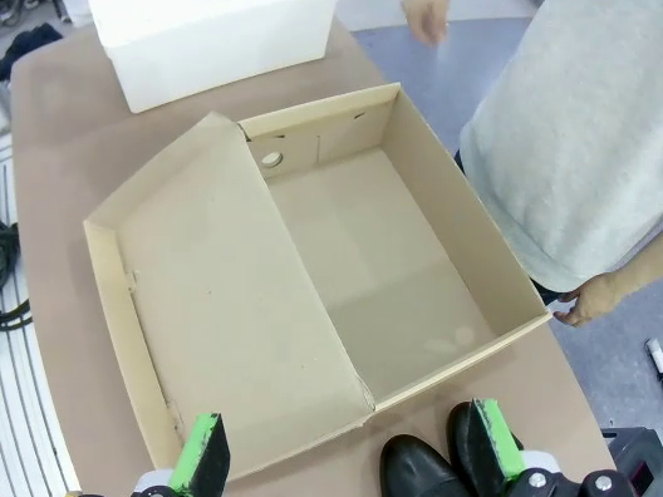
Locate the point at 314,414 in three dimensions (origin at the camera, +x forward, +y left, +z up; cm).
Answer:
(33.5, 1.2, -12.7)

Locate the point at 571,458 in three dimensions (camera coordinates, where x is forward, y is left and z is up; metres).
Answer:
(0.427, -0.274, -0.229)

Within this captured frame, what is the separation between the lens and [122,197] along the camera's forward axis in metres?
0.476

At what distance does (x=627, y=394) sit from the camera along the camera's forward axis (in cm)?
132.1

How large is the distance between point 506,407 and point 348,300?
21.1 cm

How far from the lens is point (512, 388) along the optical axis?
46.0 cm

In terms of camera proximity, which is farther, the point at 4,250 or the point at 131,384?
the point at 4,250

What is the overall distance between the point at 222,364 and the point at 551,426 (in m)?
0.359

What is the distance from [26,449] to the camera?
471 millimetres

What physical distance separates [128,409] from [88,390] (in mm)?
54

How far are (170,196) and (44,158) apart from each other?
27.6cm

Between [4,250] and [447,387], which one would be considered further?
[4,250]

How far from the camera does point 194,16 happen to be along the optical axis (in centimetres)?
51.6

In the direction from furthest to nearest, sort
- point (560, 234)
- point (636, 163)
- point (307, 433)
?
point (560, 234) > point (636, 163) > point (307, 433)

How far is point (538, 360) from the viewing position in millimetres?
475

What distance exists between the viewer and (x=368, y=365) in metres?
0.466

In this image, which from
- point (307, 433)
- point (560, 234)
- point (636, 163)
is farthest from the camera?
point (560, 234)

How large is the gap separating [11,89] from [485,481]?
0.886 metres

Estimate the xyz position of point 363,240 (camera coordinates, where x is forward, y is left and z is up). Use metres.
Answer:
(0.531, -0.037, 0.010)

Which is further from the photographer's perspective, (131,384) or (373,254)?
(373,254)

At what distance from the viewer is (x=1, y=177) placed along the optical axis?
0.643 metres

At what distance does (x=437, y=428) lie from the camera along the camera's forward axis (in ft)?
1.442

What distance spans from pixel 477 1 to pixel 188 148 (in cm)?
236.9
